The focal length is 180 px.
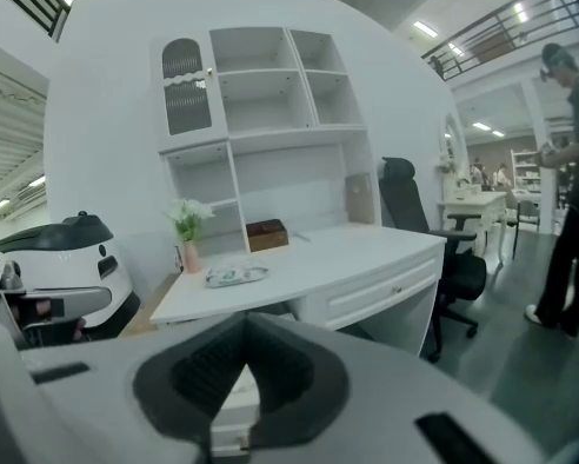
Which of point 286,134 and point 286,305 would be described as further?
point 286,134

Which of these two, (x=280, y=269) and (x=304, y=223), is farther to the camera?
(x=304, y=223)

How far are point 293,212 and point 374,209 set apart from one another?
439 millimetres

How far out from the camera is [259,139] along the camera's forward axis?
28.22 inches

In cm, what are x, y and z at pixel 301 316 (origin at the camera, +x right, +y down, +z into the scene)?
(3.9, 22.8, 46.5)

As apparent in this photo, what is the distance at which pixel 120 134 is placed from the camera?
2.086 ft

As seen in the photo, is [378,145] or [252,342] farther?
[378,145]

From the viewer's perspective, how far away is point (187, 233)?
0.568 meters

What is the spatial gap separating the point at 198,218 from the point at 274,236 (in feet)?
1.161

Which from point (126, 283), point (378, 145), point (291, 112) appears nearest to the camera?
point (126, 283)

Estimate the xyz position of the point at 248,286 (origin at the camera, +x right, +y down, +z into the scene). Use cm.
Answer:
(-10.8, 15.2, 46.8)

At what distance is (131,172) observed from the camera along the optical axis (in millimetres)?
696

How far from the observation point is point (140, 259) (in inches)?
30.64

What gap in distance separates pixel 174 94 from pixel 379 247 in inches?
39.07

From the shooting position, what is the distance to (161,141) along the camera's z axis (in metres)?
0.533

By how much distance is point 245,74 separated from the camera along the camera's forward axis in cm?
61.9

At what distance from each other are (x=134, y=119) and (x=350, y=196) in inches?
52.35

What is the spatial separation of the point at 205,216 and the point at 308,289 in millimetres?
410

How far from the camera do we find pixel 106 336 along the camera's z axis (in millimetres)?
367

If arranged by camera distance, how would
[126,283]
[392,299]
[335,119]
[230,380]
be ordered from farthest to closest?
[335,119], [126,283], [392,299], [230,380]

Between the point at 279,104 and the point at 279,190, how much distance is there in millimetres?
501

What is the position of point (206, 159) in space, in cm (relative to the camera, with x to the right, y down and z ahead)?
(-39.3, -35.6, 76.0)

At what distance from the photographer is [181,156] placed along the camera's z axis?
0.612 metres
